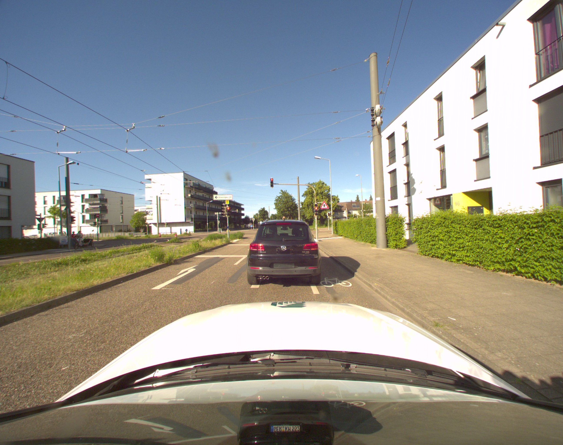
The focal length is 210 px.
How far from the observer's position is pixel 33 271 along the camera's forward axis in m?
8.18

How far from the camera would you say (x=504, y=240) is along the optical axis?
5095 millimetres

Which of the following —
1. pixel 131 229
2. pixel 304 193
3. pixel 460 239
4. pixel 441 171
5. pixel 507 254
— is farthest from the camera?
pixel 131 229

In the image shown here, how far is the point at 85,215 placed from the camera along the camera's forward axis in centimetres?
5913

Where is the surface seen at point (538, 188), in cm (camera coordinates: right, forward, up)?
(886, 736, 114)

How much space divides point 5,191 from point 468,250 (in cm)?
3463

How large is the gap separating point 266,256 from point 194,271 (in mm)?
3451

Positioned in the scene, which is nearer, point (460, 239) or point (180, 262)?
point (460, 239)

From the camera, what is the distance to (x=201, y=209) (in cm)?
6350

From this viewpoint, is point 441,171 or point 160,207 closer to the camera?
point 441,171

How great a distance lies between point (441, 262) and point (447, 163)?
23.8ft

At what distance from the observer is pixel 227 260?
8.85 metres

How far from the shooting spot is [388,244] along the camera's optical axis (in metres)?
10.8

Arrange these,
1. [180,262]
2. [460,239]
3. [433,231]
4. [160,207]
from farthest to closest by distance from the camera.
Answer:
[160,207], [180,262], [433,231], [460,239]

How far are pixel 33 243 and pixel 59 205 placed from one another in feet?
192

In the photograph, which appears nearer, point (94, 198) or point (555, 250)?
point (555, 250)

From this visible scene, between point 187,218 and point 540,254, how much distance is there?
201 feet

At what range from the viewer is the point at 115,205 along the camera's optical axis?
6389cm

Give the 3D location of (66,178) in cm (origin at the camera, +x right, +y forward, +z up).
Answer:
(-2492, 2396, 483)

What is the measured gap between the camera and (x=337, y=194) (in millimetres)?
50942

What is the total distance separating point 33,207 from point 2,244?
7.72m

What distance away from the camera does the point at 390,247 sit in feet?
34.7

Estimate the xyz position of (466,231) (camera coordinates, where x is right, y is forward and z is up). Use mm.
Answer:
(5200, 6063, -297)
